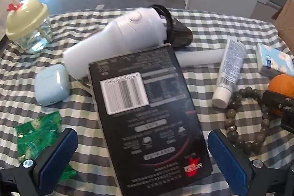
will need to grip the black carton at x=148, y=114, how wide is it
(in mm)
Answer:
Close to 74 millimeters.
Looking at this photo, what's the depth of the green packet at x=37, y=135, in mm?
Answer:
About 138 millimeters from the camera.
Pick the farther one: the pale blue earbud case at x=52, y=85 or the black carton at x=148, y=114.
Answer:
The pale blue earbud case is deeper.
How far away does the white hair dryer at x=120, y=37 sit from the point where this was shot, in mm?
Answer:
Approximately 130 millimeters.
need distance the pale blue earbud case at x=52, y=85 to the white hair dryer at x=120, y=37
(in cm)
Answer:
Somewhere around 10.0 centimeters.
